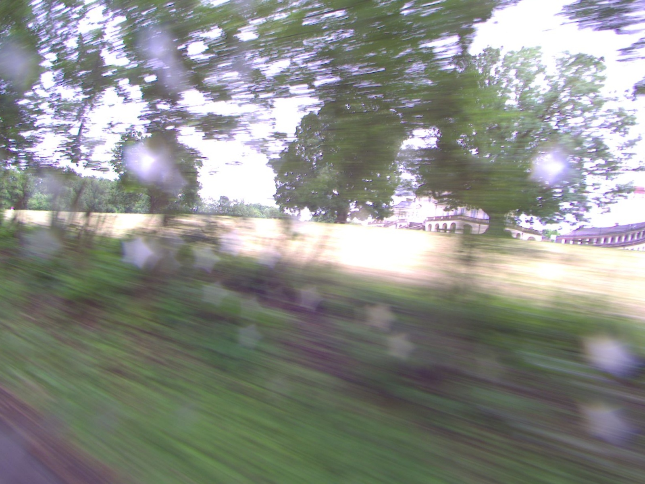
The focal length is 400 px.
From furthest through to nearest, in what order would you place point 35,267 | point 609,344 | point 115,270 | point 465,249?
point 35,267
point 115,270
point 609,344
point 465,249

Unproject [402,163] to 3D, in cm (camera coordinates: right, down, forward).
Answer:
(109, -103, 545)

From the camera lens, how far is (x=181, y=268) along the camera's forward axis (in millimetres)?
7159

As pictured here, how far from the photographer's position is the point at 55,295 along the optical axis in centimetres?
676

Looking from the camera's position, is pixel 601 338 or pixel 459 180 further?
pixel 601 338

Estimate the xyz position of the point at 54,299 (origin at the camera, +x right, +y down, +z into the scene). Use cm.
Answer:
(-455, 95, 672)

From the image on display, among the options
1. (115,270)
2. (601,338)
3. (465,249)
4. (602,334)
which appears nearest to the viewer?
(465,249)

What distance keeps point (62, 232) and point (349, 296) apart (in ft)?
30.3

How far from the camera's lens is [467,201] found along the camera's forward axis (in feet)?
12.3

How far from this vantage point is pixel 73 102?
6104 mm

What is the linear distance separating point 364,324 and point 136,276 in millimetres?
4370

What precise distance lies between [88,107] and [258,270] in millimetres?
3914

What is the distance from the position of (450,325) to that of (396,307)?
8.00 feet

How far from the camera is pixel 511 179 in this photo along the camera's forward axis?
5.47 meters

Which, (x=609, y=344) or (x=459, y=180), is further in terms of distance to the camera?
(x=609, y=344)

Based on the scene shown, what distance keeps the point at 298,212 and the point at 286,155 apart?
365 cm

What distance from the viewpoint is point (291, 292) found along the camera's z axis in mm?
7177

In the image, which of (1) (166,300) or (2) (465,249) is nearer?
(2) (465,249)

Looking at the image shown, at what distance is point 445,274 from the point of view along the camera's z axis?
3771mm

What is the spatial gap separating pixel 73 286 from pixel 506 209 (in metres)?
6.53

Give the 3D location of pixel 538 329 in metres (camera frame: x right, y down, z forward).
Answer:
(2.59, 1.02, 4.75)

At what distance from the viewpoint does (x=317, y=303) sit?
6618 millimetres

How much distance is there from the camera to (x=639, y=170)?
15.0 ft
